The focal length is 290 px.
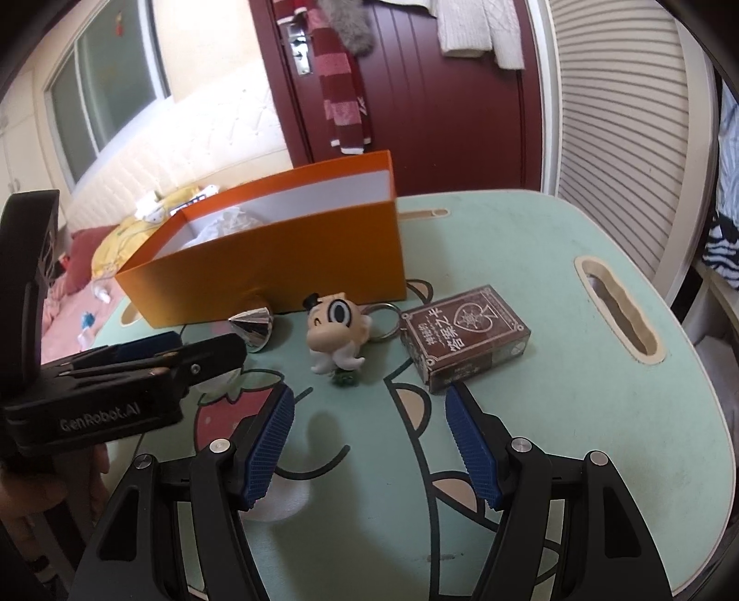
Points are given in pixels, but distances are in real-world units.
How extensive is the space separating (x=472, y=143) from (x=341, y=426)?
2.817 feet

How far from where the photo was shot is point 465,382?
0.130 m

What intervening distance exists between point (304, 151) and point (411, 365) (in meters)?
0.850

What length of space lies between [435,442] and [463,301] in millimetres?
70

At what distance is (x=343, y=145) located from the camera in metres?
0.675

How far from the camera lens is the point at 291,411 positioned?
11.1 cm

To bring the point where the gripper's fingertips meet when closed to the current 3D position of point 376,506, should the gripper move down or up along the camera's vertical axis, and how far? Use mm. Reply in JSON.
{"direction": "down", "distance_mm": 41}

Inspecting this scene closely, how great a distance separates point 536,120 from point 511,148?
130 mm

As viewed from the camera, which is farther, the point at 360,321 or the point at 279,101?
the point at 279,101

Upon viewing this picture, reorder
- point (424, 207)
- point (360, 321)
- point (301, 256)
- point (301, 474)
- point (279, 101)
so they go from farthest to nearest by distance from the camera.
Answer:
1. point (279, 101)
2. point (424, 207)
3. point (301, 256)
4. point (360, 321)
5. point (301, 474)

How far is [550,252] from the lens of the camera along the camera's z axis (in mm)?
188

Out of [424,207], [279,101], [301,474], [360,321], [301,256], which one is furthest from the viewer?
[279,101]

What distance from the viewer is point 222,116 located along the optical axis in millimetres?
683

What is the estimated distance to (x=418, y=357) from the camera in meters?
0.127

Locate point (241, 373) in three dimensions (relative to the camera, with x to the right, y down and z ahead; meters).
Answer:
(-0.078, 0.036, 0.159)

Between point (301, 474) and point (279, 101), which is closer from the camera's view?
point (301, 474)

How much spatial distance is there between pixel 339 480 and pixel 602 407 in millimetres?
131

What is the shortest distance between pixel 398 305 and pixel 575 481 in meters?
0.139

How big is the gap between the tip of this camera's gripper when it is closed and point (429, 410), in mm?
28

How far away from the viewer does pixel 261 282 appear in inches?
6.71

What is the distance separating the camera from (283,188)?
0.799ft

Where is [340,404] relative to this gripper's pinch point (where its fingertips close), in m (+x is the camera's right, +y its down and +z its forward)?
(-0.015, 0.007, 0.005)

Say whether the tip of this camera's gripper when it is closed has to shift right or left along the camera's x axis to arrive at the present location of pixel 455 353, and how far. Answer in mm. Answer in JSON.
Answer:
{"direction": "right", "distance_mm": 36}

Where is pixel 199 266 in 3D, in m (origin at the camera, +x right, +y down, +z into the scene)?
(-0.110, -0.032, 0.159)

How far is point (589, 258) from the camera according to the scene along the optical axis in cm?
17.3

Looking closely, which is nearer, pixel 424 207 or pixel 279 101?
pixel 424 207

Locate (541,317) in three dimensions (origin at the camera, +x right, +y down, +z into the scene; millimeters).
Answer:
(102, 2, 147)
